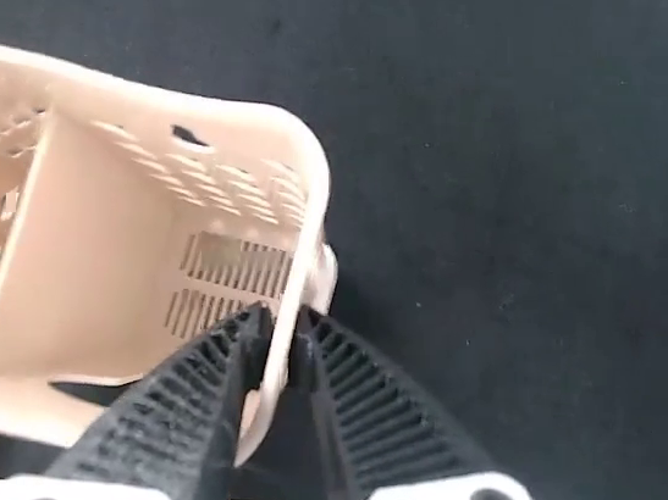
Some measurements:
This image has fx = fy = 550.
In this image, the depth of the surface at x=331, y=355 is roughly 11.5 cm.
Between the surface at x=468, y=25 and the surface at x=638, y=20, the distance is 8.3 cm.
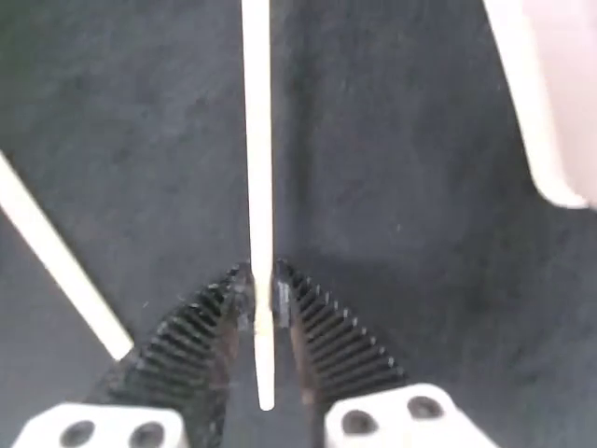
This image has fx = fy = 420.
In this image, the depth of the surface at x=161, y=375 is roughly 8.6 cm.
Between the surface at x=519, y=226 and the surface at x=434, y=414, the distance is 8.9 cm.
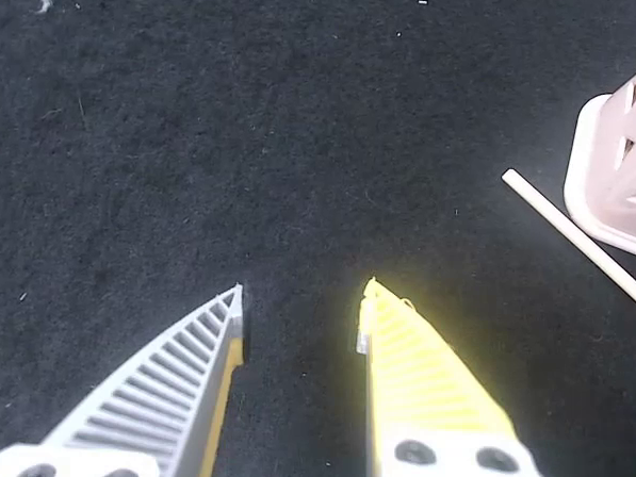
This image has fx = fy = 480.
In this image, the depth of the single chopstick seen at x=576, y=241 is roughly 20.4 cm.
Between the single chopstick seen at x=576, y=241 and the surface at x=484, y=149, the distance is 5.3 cm.
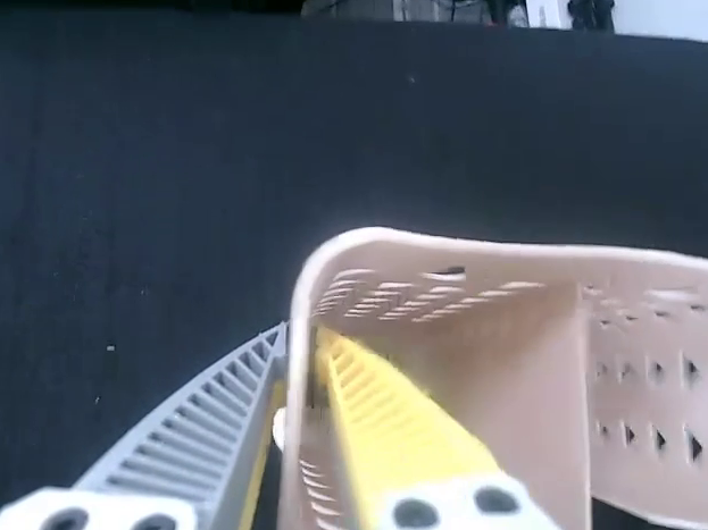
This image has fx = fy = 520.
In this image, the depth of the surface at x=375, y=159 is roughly 32.0 cm.
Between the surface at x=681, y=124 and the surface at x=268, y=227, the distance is 28.4 cm.
